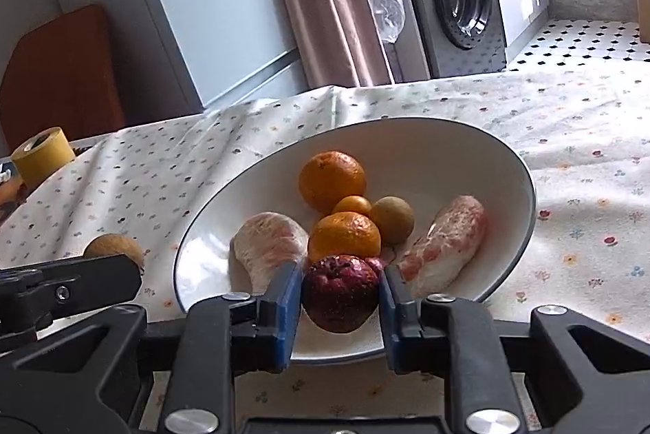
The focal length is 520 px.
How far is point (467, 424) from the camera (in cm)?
5.7
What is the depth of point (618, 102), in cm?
37.0
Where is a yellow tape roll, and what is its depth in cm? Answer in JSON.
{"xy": [42, 154], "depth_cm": 55.0}
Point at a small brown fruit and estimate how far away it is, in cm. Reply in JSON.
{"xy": [392, 220], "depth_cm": 28.8}
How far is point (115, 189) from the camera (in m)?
0.49
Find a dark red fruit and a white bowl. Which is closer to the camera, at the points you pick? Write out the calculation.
Dark red fruit: pixel (340, 291), depth ~ 12.4 cm
White bowl: pixel (494, 171), depth ~ 28.9 cm
Depths: 12.4 < 28.9
Closer: dark red fruit
